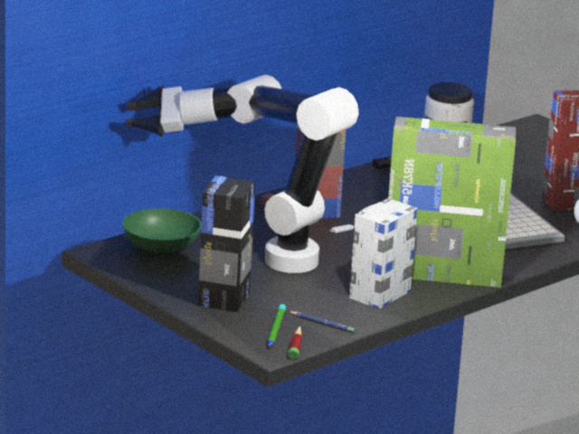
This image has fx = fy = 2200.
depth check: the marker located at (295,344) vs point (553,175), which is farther point (553,175)
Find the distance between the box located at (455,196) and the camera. 12 feet
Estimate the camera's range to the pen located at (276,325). 11 feet
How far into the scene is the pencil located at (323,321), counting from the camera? 12 feet
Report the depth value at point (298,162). 12 feet
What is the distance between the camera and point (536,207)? 13 feet
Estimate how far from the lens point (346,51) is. 14 feet
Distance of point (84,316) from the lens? 13 feet
